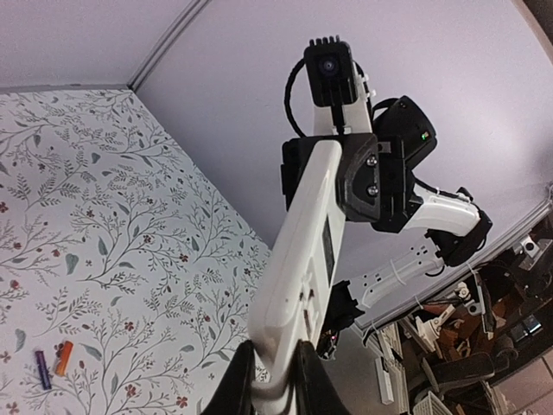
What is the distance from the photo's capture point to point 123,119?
0.607 metres

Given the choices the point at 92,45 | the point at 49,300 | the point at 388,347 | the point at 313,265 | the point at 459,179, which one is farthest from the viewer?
the point at 388,347

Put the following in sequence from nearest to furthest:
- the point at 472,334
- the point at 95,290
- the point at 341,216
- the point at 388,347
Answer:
the point at 341,216 → the point at 95,290 → the point at 388,347 → the point at 472,334

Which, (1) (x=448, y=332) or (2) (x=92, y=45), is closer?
(2) (x=92, y=45)

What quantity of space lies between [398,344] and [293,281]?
1153 millimetres

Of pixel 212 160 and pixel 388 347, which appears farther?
pixel 388 347

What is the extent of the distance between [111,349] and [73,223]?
18.8 centimetres

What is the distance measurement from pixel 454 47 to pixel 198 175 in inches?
28.12

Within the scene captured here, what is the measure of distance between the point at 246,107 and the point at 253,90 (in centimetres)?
4.8

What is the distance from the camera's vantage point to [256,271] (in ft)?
2.119

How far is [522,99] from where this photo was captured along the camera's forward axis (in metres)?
0.541

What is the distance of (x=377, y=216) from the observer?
8.02 inches

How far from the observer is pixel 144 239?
17.96 inches

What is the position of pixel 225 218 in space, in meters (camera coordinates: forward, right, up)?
(0.688, -0.113, -0.035)

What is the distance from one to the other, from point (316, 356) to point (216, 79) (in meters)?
0.755

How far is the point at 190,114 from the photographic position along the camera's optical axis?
762mm

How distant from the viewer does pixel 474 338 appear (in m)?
2.995

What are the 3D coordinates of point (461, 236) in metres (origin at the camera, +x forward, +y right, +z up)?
(0.443, 0.329, -0.058)

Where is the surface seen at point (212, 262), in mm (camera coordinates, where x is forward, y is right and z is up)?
(556, -118, -114)

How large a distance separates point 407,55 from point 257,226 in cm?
59.3

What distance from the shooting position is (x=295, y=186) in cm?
24.6

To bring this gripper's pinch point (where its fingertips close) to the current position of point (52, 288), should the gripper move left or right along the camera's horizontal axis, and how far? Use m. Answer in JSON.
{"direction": "left", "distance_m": 0.271}

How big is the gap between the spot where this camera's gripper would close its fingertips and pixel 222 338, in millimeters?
401

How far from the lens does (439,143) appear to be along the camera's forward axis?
2.091ft

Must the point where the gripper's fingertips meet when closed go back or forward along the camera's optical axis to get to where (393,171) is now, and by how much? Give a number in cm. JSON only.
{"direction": "forward", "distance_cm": 12.7}

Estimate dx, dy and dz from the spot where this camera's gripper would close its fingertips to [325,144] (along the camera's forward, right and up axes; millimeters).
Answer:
(81, 31, 88)

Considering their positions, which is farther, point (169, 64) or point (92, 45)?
point (169, 64)
